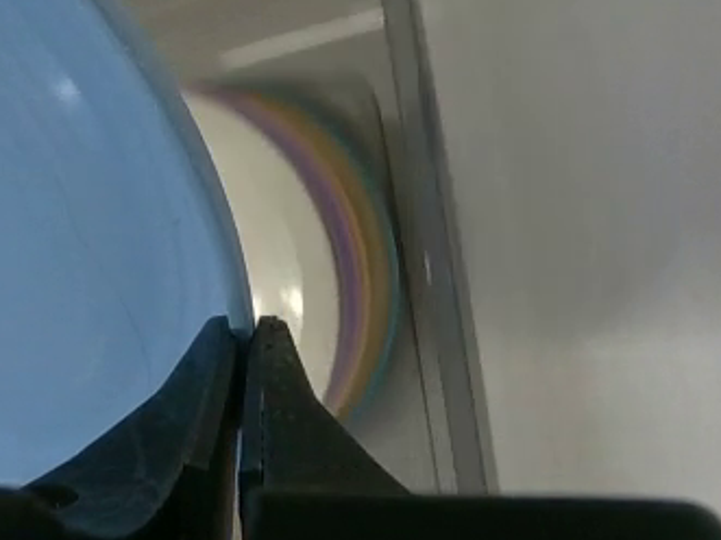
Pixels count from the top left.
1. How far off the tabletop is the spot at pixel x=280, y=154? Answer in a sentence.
Its height is 6.0 cm.
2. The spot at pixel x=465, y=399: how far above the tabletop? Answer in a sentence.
It's 0.0 cm up.
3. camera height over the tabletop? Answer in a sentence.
The camera is at 39.6 cm.
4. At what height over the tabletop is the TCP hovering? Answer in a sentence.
The tips are 27.2 cm up.
